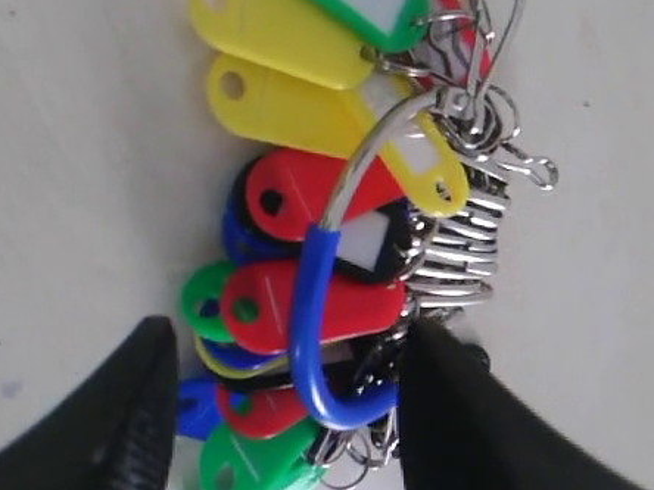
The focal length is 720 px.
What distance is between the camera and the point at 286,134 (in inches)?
6.31

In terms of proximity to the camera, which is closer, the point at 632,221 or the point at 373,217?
the point at 373,217

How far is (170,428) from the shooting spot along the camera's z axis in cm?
10.8

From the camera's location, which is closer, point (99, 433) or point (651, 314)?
point (99, 433)

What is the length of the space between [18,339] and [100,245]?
26 millimetres

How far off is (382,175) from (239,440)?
7.5cm

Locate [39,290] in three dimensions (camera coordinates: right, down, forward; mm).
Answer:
(-62, 10, 156)

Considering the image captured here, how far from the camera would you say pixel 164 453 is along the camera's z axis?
0.347 feet

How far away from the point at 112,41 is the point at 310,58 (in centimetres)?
4.1

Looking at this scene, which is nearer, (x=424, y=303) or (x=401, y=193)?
(x=401, y=193)

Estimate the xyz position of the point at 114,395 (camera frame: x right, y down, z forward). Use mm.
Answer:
(-26, 18, 90)

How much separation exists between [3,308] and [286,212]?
63mm

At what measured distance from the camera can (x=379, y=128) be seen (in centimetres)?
15.9

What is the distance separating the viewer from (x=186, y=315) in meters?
0.172

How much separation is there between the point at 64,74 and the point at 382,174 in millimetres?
73

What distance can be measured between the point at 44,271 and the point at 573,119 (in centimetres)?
15.7

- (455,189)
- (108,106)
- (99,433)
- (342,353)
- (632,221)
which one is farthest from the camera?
(632,221)

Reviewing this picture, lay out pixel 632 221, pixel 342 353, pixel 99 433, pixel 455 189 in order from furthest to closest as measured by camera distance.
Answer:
pixel 632 221, pixel 342 353, pixel 455 189, pixel 99 433

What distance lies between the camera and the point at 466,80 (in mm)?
180

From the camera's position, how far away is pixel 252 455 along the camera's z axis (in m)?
0.186

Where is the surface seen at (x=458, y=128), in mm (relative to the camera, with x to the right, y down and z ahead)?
(32, -29, 178)

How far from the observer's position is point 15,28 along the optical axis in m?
0.134

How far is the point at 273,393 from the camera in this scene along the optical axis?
0.597 feet
